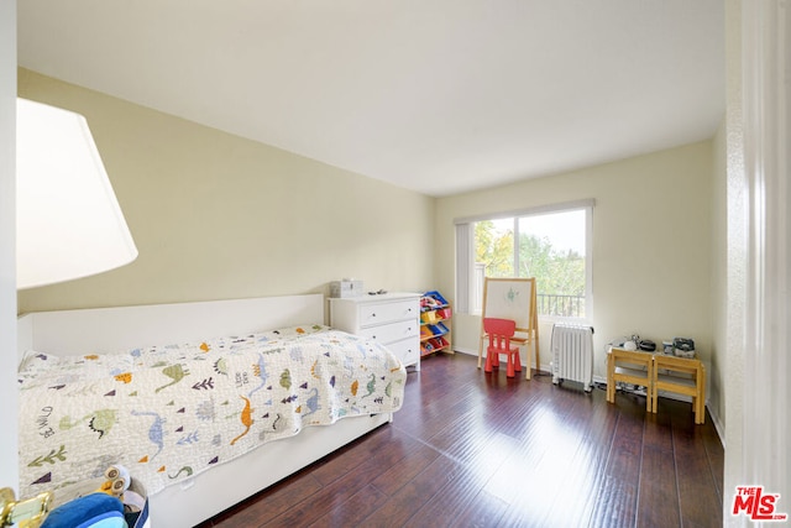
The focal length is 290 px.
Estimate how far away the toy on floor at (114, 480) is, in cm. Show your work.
Edges: (121, 464), (111, 495)
True size ≈ 11.7 cm
Size in pixels = sqrt((121 - 111)^2 + (495 - 464)^2) = 33 px
Depth = focal length * true size / size in pixels = 290 * 11.7 / 33 = 102.8 cm
